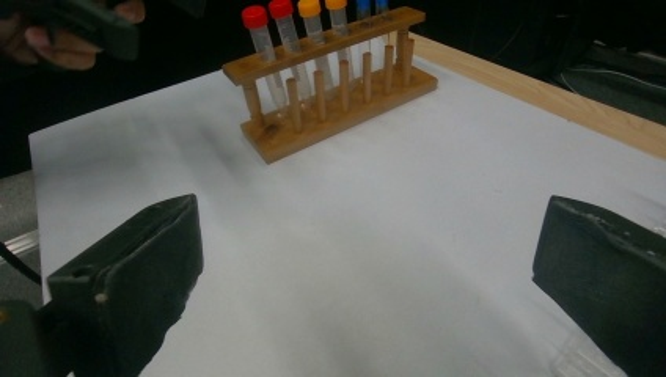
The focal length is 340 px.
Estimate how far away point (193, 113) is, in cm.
43.3
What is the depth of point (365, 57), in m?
0.36
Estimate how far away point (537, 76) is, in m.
1.53
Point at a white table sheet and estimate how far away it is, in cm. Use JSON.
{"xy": [371, 236], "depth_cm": 27.9}
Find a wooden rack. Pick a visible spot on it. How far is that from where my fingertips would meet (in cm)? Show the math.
Where the fingertips would meet: at (359, 208), depth ≈ 11.2 cm
Wooden rack: at (363, 98), depth ≈ 38.9 cm
Ahead = object depth − fingertip depth = 38.9 − 11.2 = 27.7 cm
Right of the fingertips ≈ 2.7 cm
Down from the fingertips ≈ -10.9 cm
Total distance = √(ahead² + right² + down²) = √(27.7² + 2.7² + (-10.9)²) = 29.9 cm
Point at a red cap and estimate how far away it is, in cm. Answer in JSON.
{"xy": [255, 18], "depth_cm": 30.0}
